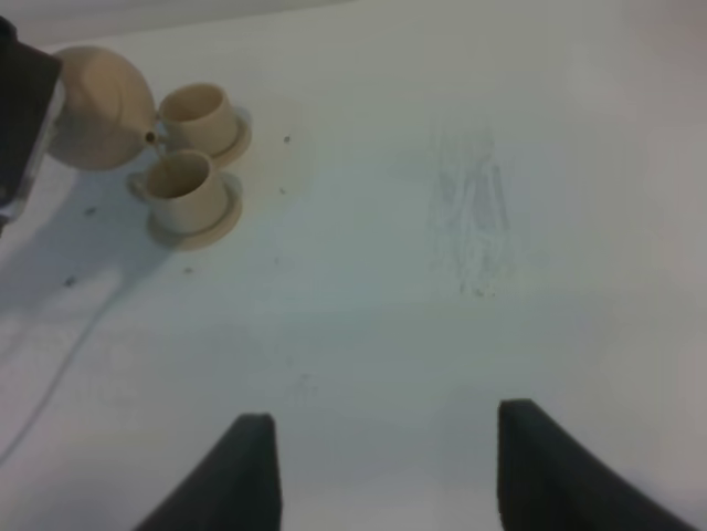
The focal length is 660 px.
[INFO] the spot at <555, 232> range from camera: 48.0 cm
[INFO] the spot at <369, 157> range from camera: 56.0 cm
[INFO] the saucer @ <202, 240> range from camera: 52.3 cm
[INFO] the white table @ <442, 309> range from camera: 45.1 cm
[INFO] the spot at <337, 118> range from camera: 59.9 cm
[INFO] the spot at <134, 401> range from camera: 43.9 cm
